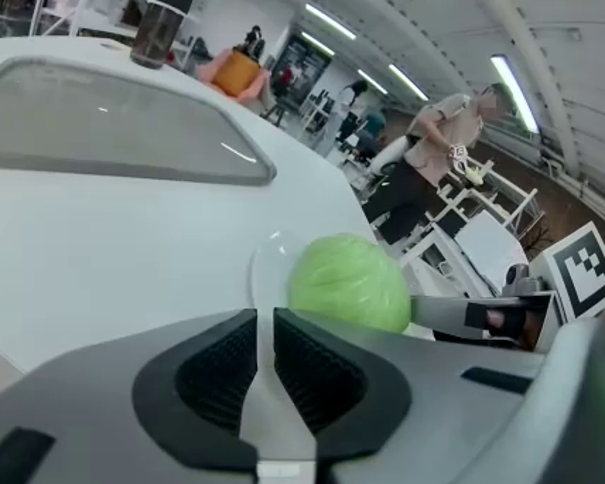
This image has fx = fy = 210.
From the camera's viewpoint, is the cabbage @ 351,282 closer in than the dark bottle @ 164,13?
a: Yes b: No
-> a
Which of point 371,187 and point 352,290 is at the front, depth-wise?
a: point 371,187 b: point 352,290
-> b
Of the two, point 241,108 and point 94,278, which one is farther back?
a: point 94,278 b: point 241,108
-> b
What is the depth value of point 168,222?
a: 5.3 inches b: 2.5 inches c: 1.1 inches
-> a
